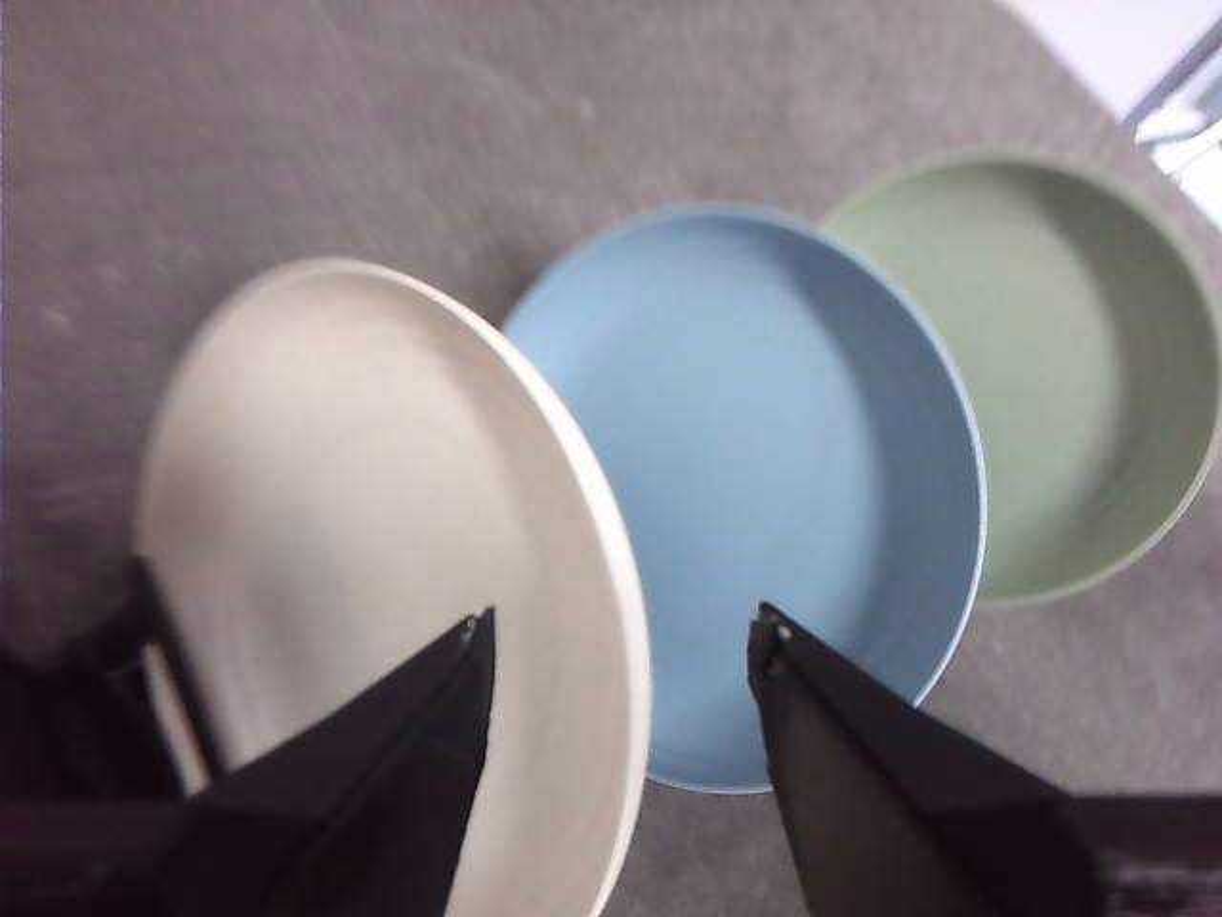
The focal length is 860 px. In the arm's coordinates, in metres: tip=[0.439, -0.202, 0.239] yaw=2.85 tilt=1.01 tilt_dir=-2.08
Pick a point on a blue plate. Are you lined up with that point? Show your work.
Blue plate: at (774, 415)
Spot straight below the gripper: (424, 887)
Error right in the picture ≈ 0.087 m
Error up in the picture ≈ 0.134 m
Picture right, in the arm's axes = (cos(yaw), sin(yaw)) = (cos(2.85), sin(2.85)) = (-0.958, 0.287)
Picture up, in the arm's axes = (-sin(yaw), cos(yaw)) = (-0.287, -0.958)
Move = error right · picture right + error up · picture up = 0.087 · (-0.958, 0.287) + 0.134 · (-0.287, -0.958) = (-0.122, -0.103) m
Target = tip + move = (0.439, -0.202) + (-0.122, -0.103) = (0.317, -0.305) m
Distance to move = √((-0.122)² + (-0.103)²) = 0.160 m
Lined up (within 0.02 m)? 0.160 ≥ 0.02, so no
